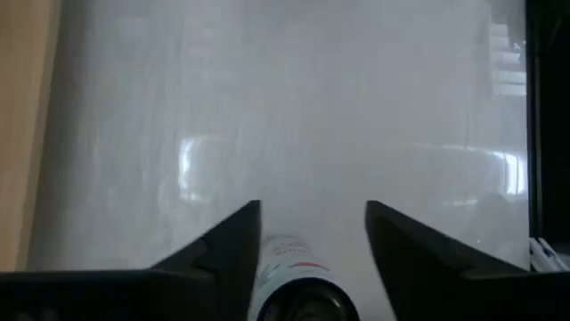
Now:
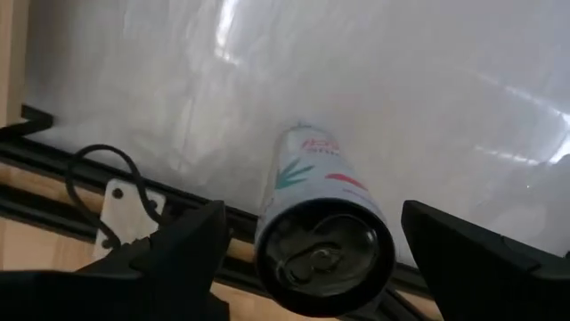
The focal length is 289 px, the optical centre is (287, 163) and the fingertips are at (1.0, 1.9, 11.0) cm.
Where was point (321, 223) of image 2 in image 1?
[297, 299]
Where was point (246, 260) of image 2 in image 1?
out of view
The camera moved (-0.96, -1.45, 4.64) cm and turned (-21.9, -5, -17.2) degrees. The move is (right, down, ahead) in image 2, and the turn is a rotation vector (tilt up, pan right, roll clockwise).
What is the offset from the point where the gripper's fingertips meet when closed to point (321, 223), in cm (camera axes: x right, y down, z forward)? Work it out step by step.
Match in image 1: (297, 299)
Lens distortion: small
Corrected for the turn = (297, 299) rotated by (21.9, 5, 17.2) degrees = (299, 182)
Parallax in y = 182 - 223 = -41 px
Pixels from centre = 182 - 163 = 19 px
Depth = (focal length · move down - pixels from centre · move ahead) / parallax = (289 · (-1.45) - 19 · 4.64) / (-41) = (-419.05 - 88.16) / (-41) = -507.21 / (-41) = 12.4 cm
Right of the camera = (x - centre x) · depth / focal length = (321 - 287) · 12.4 / 289 = 1.5 cm
Down from the camera = (y - centre y) · depth / focal length = (223 - 163) · 12.4 / 289 = 2.6 cm
Offset = (right, down, depth) - fingertips = (1.5, 2.6, 12.4) - (1.0, 1.9, 11.0) = (0.5, 0.7, 1.4) cm
If I closed now, would that point be between the fingertips? maybe
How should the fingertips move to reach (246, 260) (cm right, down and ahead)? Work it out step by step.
Match in image 1: out of view, so can't triangulate
Estimated depth ≈ 27.2 cm
Right of the camera = (x - centre x) · depth / focal length = (246 - 287) · 27.2 / 289 = -3.9 cm
Down from the camera = (y - centre y) · depth / focal length = (260 - 163) · 27.2 / 289 = 9.1 cm
Offset = (right, down, depth) - fingertips = (-3.9, 9.1, 27.2) - (1.0, 1.9, 11.0) = (-4.9, 7.2, 16.2) cm
If I closed now, would that point be between the fingertips? no
